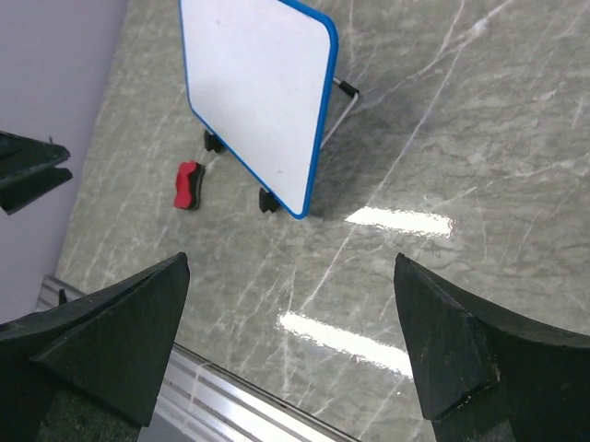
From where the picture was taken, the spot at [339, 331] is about 386 mm away.
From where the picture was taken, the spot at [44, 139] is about 719 mm away.
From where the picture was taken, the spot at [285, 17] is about 307 mm away.
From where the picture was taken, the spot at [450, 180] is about 354 mm away.
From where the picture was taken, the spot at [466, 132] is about 354 mm away.
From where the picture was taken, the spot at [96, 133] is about 757 mm away.
